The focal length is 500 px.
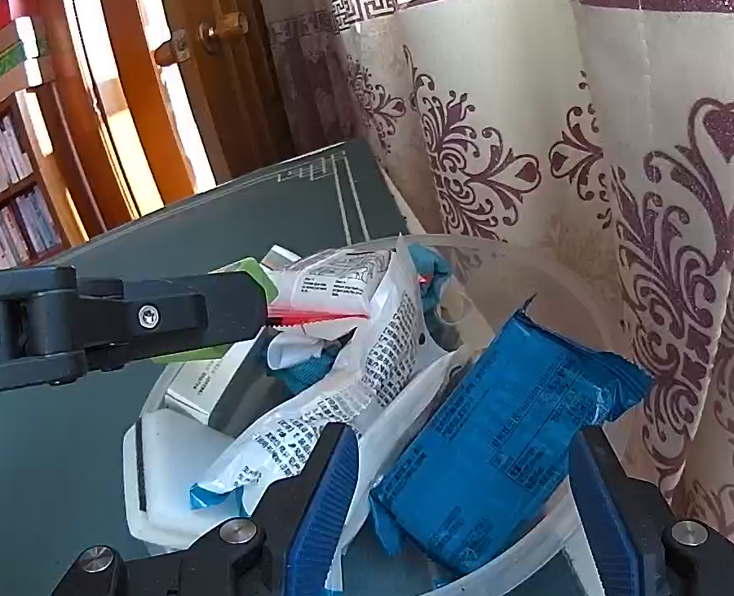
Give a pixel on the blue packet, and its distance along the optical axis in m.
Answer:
(501, 444), 0.146 m

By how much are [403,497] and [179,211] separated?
1.775 ft

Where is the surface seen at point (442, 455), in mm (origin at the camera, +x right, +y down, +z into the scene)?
(23, 50, 153)

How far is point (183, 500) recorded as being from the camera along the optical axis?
14.9 cm

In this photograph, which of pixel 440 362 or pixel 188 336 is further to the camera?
pixel 440 362

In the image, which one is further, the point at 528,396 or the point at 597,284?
the point at 597,284

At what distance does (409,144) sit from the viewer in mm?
499

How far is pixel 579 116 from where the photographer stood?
0.774 feet

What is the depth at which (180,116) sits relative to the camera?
2.686 metres

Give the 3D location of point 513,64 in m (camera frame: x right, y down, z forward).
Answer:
(0.067, -0.114, 0.217)

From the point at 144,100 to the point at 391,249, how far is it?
254.3cm

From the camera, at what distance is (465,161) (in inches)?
9.95

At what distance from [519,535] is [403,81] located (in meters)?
0.443

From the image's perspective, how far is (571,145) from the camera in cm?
24.4

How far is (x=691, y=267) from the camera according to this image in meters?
0.113

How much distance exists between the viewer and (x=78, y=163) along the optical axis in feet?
4.879

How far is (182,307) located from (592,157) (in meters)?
0.225

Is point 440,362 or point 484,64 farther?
point 484,64
